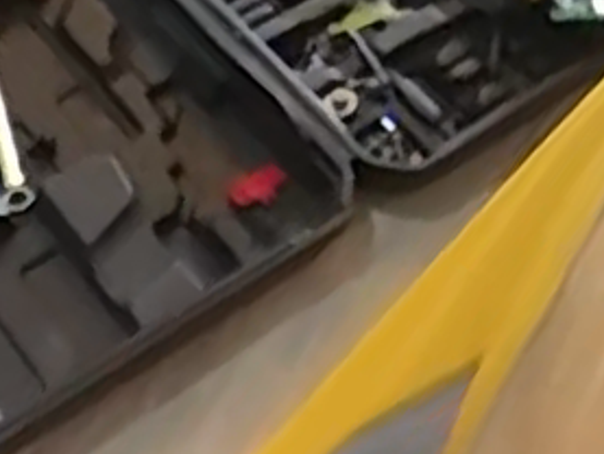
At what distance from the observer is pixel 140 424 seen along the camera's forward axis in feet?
2.542

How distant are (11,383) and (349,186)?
0.228 meters

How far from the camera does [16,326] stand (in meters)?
0.773

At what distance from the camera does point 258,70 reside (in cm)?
83.1

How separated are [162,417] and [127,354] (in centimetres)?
4.3

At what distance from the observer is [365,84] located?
0.863 m

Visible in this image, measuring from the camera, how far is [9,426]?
746mm

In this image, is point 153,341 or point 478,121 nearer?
point 153,341

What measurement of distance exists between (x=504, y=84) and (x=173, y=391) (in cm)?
29.4

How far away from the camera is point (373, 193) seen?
835 mm

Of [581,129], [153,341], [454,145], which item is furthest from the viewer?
[454,145]

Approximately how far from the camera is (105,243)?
31.14 inches

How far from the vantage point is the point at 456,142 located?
85.7 centimetres

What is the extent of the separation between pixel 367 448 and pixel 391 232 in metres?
0.536

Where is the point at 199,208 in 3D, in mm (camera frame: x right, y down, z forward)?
(-62, -11, 805)

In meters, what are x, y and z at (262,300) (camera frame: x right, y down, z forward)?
(-0.023, 0.043, 0.788)

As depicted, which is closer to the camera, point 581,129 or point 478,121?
point 581,129

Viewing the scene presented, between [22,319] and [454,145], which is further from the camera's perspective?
[454,145]

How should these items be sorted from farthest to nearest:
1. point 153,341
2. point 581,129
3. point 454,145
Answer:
point 454,145 > point 153,341 > point 581,129

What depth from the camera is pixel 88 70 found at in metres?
0.860

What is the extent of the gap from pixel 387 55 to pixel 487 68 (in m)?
0.066

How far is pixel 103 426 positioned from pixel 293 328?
0.403 feet

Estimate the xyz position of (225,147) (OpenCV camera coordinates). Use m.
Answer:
(-0.049, -0.051, 0.853)
